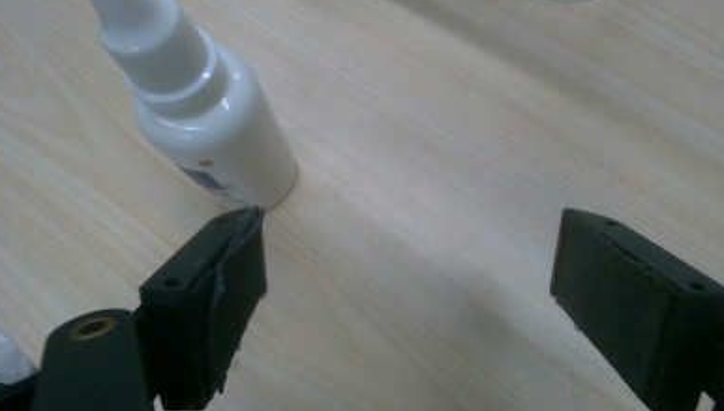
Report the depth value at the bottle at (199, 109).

Roughly 8.4 centimeters from the viewpoint.

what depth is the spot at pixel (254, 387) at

Looks like 12.3 centimeters.

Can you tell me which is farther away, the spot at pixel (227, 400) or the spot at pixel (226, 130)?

It would be the spot at pixel (227, 400).

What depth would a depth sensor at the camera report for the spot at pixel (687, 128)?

13.9 centimeters or so.

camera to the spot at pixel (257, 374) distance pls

I'd estimate 12.4 centimeters.

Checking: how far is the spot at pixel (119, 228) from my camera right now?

The depth is 14.0 centimeters.

